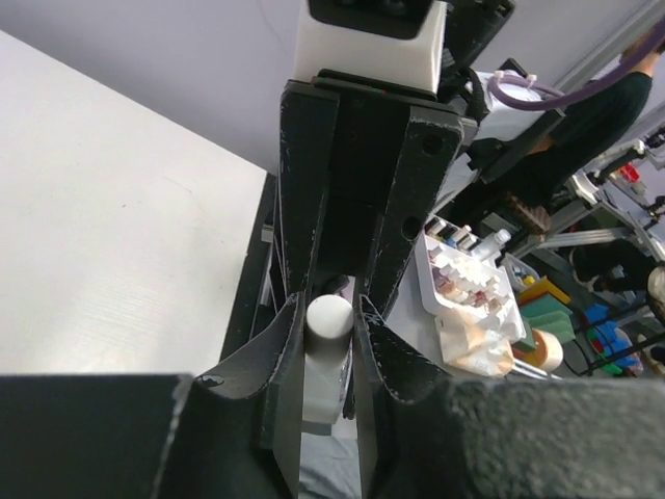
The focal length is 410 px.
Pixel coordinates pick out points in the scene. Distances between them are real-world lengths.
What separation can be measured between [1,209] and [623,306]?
3890 millimetres

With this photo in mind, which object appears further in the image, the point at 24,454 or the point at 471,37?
the point at 471,37

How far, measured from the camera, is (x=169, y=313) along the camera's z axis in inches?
19.91

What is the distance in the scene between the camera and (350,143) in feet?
0.56

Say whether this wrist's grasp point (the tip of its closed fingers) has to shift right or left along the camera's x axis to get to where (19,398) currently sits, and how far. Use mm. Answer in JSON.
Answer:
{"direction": "left", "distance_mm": 24}

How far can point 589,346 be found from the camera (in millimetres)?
3027

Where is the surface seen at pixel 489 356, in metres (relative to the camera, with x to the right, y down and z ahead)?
(0.285, 0.184, 0.747)

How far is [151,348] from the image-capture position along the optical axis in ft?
1.54

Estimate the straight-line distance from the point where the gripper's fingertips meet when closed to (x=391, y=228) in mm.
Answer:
39

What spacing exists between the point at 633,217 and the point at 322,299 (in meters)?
3.01

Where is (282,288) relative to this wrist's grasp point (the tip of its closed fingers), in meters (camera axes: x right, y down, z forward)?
(-0.025, -0.001, 0.056)

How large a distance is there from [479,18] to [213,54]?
1.906 ft

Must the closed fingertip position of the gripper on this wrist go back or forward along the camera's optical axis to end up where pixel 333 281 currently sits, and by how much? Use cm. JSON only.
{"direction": "forward", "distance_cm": 6.1}

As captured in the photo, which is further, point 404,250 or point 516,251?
point 516,251

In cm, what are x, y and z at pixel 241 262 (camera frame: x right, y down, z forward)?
(-14.0, 1.0, 61.4)

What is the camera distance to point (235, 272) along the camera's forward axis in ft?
1.96

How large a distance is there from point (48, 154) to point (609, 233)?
307.9 cm

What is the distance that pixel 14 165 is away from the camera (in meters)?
0.49

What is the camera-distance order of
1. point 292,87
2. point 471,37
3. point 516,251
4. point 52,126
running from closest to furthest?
point 292,87
point 471,37
point 52,126
point 516,251

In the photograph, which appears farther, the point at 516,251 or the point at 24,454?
the point at 516,251

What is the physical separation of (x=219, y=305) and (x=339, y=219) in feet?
1.32

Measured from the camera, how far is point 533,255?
9.838 feet

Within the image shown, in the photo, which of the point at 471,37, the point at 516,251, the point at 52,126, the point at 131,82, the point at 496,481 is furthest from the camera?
the point at 516,251

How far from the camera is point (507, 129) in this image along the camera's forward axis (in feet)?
1.39

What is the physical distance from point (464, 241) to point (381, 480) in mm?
919

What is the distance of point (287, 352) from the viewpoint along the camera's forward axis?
0.09 metres

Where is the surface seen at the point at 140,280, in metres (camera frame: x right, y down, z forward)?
(-0.243, 0.030, 0.507)
